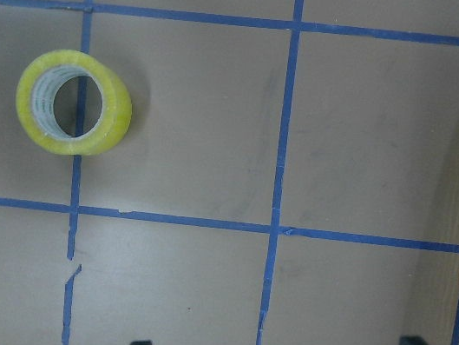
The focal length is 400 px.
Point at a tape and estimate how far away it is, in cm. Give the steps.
Position in the image: (46, 75)
Edge pixels: (73, 50), (73, 154)
Apparent span = 154 - 50 = 104 px
True span ≈ 10.8 cm
Distance = focal length * true span / apparent span = 400 * 10.8 / 104 = 41.5 cm
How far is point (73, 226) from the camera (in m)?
0.489
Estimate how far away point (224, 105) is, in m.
0.470
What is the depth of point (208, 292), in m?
0.493
